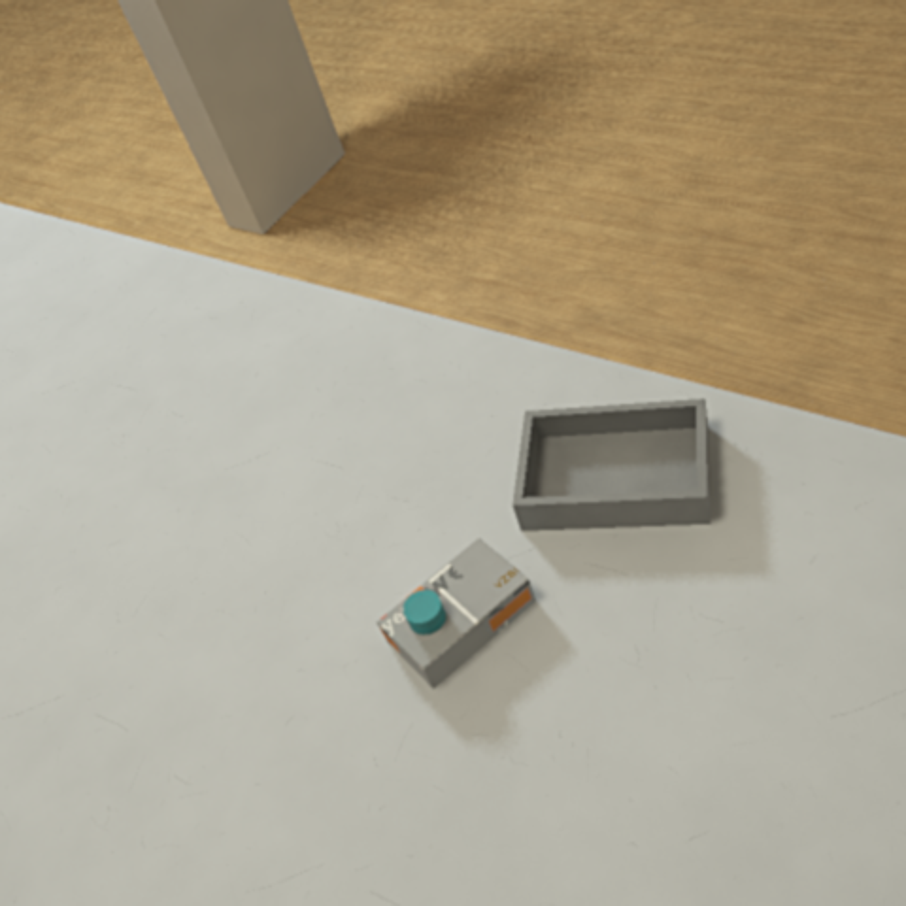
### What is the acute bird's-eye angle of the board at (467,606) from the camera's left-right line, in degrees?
~39°.

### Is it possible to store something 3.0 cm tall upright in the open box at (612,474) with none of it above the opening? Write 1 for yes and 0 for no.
0

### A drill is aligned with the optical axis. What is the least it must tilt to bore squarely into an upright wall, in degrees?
~46°.

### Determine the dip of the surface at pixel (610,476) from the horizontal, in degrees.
~0°.

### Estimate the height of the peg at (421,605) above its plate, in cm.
~1.0 cm.

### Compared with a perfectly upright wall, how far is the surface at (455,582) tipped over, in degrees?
~90°.

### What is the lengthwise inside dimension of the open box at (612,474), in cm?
~8.1 cm.

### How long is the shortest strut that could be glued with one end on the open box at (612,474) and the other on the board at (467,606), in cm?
~2.2 cm.

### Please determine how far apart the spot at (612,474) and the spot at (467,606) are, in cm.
~10.3 cm.

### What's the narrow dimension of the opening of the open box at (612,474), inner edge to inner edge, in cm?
~5.2 cm.

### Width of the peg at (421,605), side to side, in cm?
~1.7 cm.

